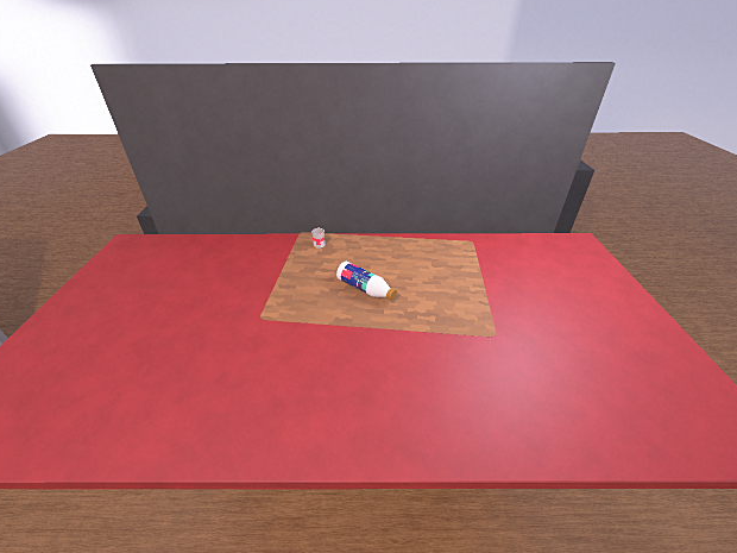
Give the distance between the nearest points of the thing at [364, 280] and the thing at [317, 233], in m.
0.160 metres

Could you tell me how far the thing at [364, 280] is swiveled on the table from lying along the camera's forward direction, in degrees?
52 deg

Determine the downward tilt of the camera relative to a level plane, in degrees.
38 deg

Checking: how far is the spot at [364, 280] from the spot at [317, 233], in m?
0.292 metres

